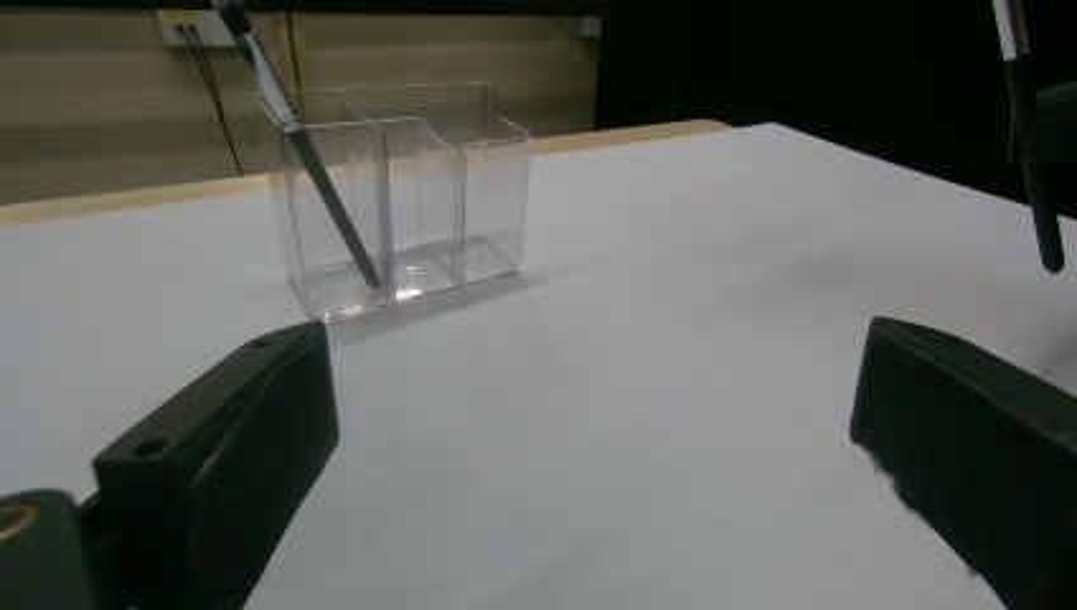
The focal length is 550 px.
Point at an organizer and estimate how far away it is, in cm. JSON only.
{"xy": [425, 156], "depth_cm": 26.4}
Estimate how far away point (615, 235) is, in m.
0.401
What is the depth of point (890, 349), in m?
0.077
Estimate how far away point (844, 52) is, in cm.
110.8
